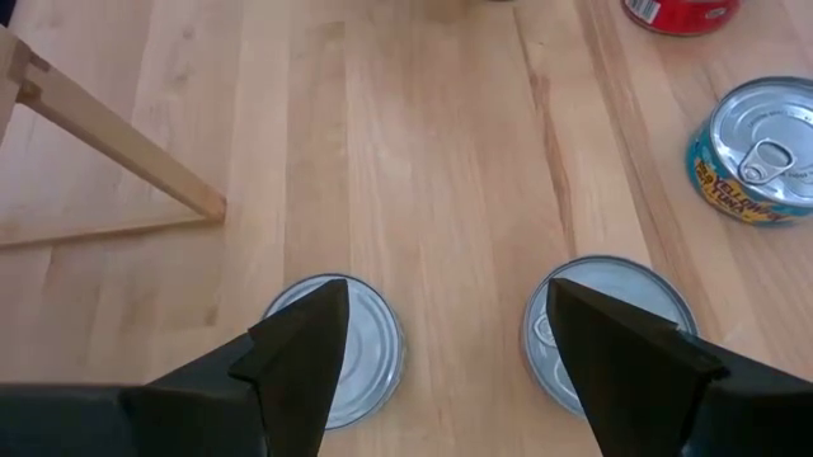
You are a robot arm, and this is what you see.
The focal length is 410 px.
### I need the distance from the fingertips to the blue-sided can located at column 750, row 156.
9.0 inches.

